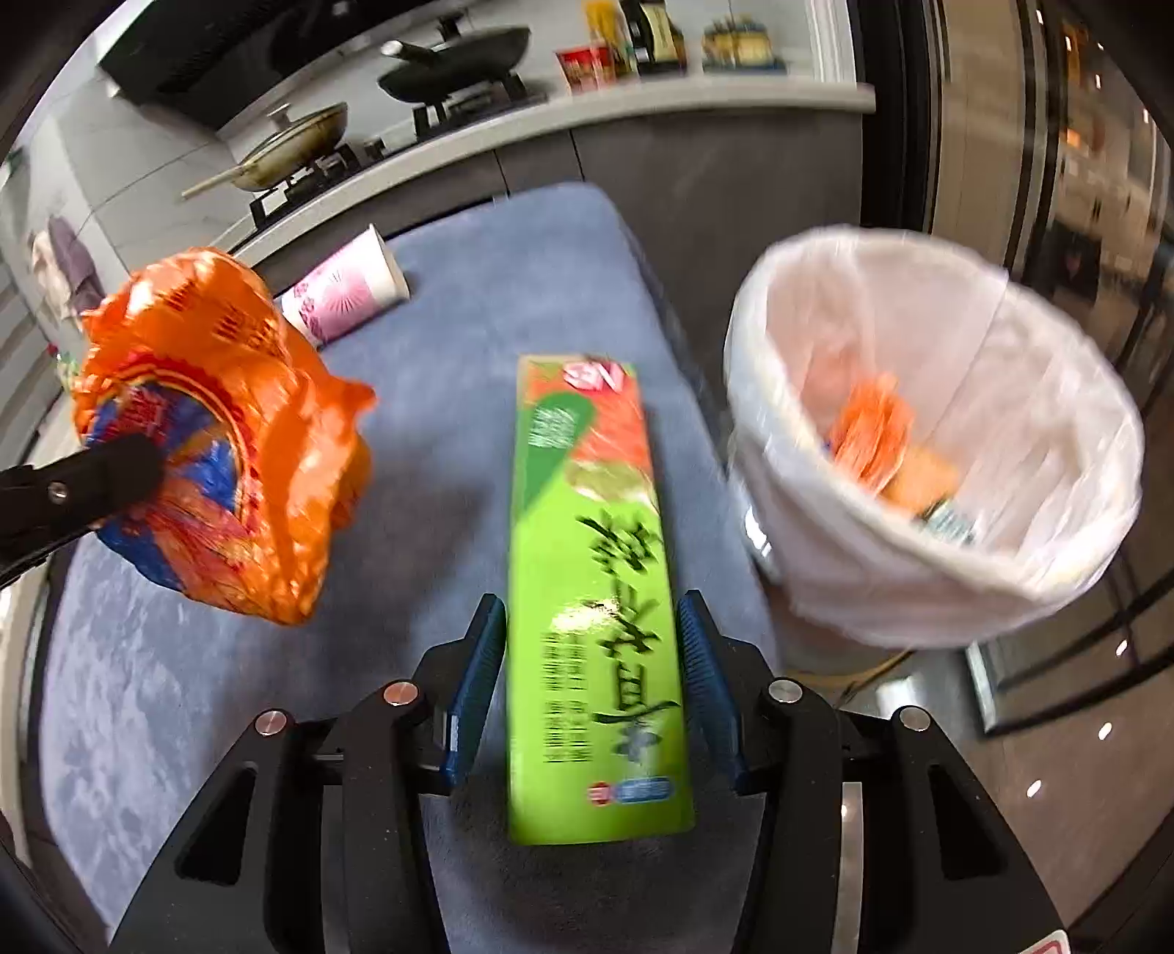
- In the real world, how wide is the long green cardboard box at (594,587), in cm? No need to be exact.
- 4 centimeters wide.
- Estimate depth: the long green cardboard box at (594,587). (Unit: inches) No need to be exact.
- Estimated at 4 inches.
